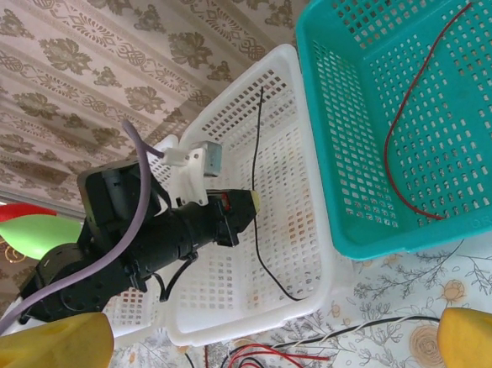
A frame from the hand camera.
What's the forward offset of the teal basket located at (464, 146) from the fingertips along the tool axis?
a: 25.7 centimetres b: 67.7 centimetres c: 41.8 centimetres
a
Could you work out how far sideways the hand needs to shift to line up with the teal basket?
a: left: 20.0 centimetres b: right: 20.0 centimetres
b
